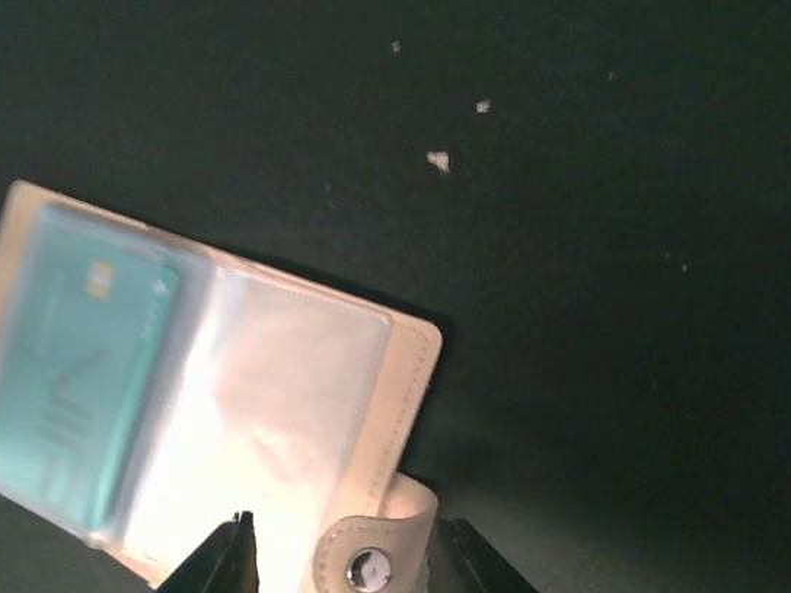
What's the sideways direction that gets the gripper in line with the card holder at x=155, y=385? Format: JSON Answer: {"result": "left"}
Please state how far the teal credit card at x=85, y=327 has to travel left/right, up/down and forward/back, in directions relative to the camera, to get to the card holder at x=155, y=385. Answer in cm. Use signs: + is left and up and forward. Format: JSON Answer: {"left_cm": -2.4, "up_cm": -1.8, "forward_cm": -0.6}
